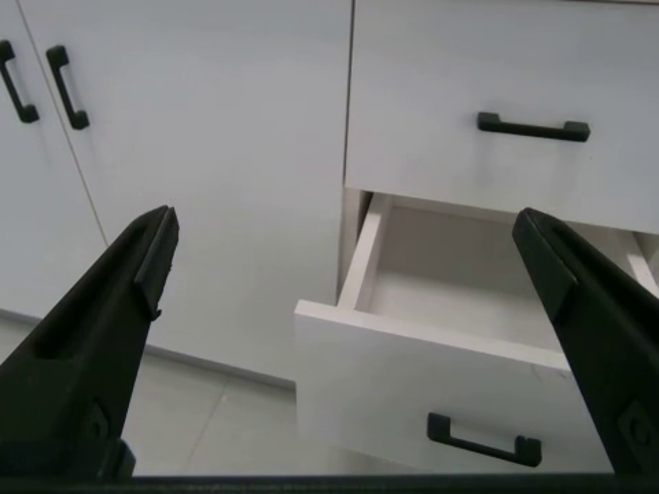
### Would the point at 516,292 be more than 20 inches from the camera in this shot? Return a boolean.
True

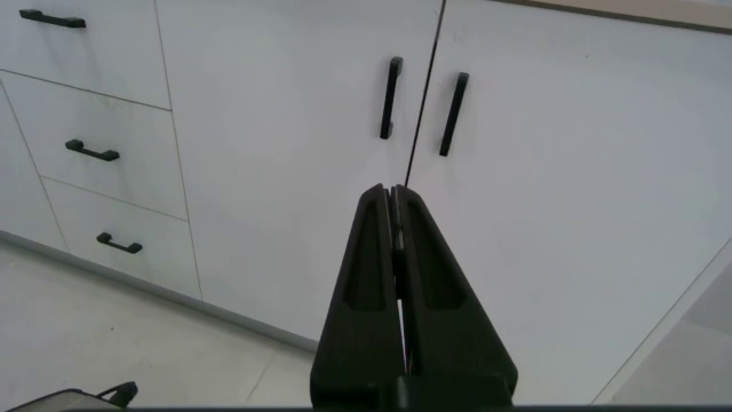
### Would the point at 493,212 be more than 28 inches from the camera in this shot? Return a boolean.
False

